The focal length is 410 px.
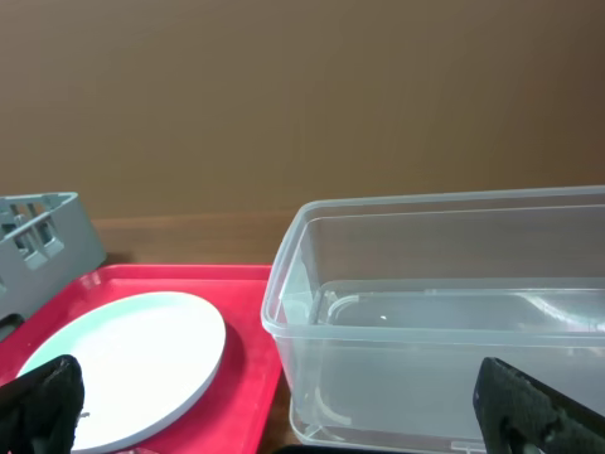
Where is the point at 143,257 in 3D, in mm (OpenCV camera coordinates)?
(-220, 43, 552)

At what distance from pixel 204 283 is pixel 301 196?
22.4 cm

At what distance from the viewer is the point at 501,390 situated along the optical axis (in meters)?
0.087

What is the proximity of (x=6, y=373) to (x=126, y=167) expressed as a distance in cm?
37.2

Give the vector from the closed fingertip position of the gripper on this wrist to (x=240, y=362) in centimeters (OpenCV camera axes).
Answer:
(-4.8, 8.3, 25.6)

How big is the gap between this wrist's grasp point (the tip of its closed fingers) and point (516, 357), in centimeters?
17.8

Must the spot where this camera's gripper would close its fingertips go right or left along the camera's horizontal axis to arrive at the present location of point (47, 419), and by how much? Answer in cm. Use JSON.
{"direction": "left", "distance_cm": 4.5}

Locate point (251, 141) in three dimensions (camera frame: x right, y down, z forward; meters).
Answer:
(-0.076, -0.125, 0.598)

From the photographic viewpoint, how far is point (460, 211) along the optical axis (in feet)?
1.173

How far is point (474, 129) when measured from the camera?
0.542 meters

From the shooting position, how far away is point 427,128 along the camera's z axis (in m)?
0.550

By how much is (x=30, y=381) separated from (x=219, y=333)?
0.290 m

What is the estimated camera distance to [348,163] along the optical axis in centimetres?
59.0

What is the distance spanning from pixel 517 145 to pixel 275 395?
0.444 metres

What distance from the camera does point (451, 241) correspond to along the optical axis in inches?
14.65

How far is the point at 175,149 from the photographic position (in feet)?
2.051

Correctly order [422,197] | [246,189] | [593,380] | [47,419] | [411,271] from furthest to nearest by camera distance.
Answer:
1. [246,189]
2. [411,271]
3. [422,197]
4. [593,380]
5. [47,419]

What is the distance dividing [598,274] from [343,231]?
0.730 feet

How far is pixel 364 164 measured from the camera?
588 mm

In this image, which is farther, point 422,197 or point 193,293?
point 193,293

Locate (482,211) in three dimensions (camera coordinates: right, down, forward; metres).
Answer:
(0.152, -0.013, 0.355)

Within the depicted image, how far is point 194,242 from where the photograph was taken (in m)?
0.577

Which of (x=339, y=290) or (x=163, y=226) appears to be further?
(x=163, y=226)

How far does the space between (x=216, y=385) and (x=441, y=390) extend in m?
0.177

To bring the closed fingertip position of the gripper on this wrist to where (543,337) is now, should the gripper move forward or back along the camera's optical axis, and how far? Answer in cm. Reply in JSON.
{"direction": "forward", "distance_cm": 11.8}

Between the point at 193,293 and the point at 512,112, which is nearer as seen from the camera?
the point at 193,293

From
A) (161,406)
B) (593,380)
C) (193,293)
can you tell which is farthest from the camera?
(193,293)
